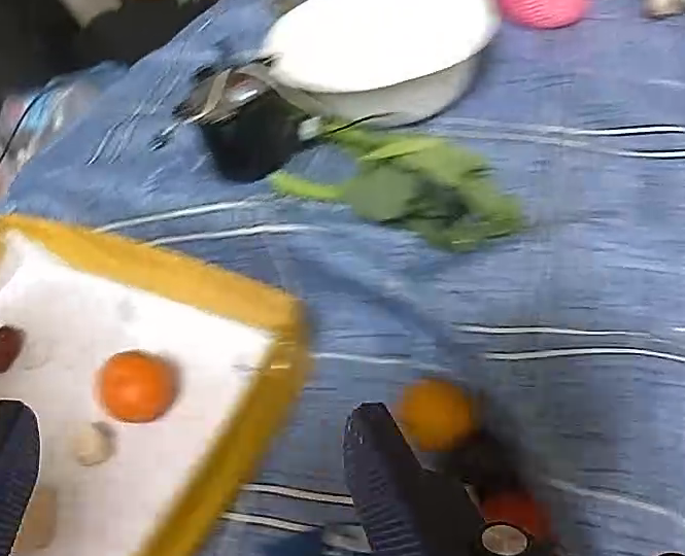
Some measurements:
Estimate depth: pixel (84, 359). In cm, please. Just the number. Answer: 32.4
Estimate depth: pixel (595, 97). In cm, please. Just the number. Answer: 37.6
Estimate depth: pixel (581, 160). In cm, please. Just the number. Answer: 34.4
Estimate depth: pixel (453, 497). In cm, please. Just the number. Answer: 9.4
